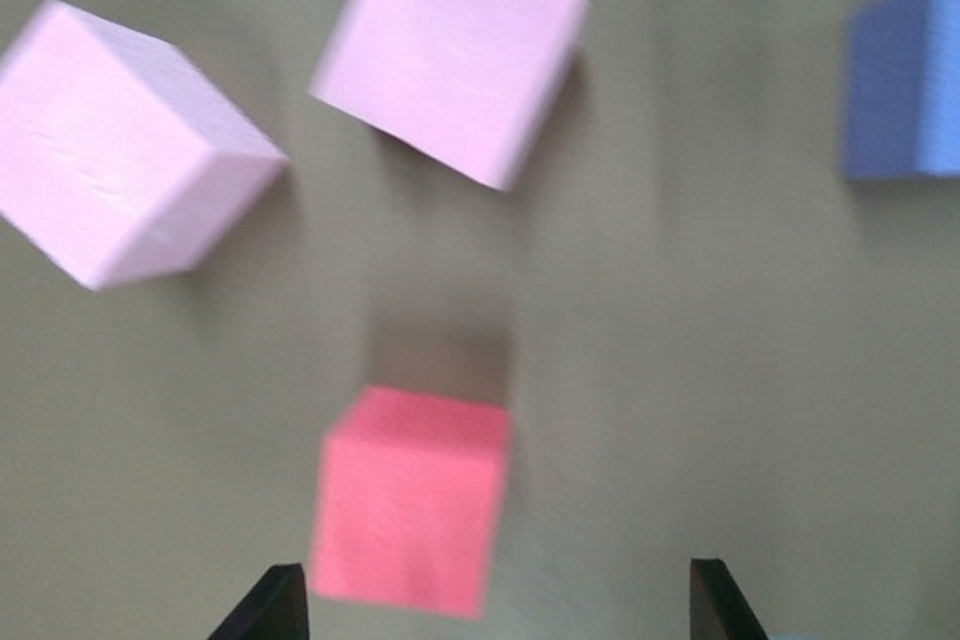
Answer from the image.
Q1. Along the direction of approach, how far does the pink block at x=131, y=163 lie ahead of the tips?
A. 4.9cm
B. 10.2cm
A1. A.

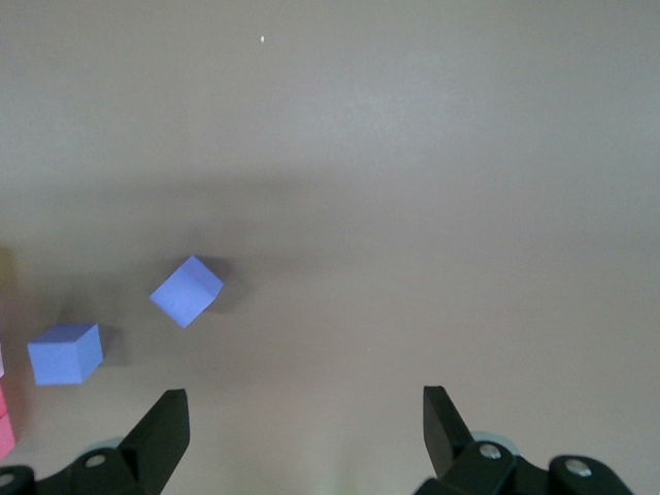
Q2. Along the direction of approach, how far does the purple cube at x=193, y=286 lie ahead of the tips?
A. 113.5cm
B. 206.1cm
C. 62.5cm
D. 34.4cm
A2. D.

